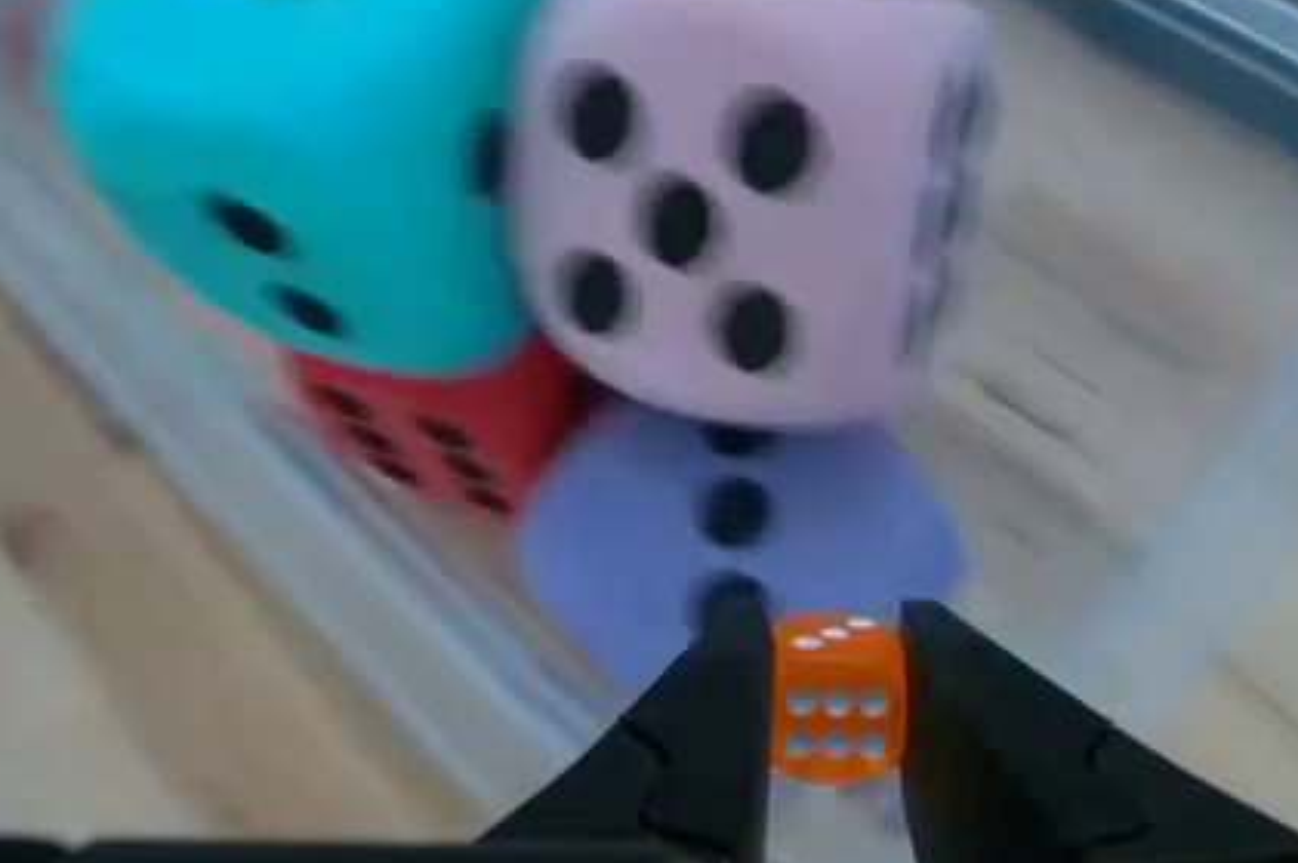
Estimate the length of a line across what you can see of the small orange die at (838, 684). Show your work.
True span ~ 1.7 cm
Endpoints: (838, 614), (838, 784)
Span in pixels = 784 - 614 = 170 px
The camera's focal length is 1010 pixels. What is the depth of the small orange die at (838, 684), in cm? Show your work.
Depth = focal length * true span / span in pixels = 1010 * 1.7 / 170 = 10.1 cm
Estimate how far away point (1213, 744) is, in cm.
26.8
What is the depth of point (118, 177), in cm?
17.7
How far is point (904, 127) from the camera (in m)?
0.168
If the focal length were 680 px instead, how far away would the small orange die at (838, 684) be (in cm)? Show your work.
Depth = focal length * true span / span in pixels = 680 * 1.7 / 170 = 6.8 cm
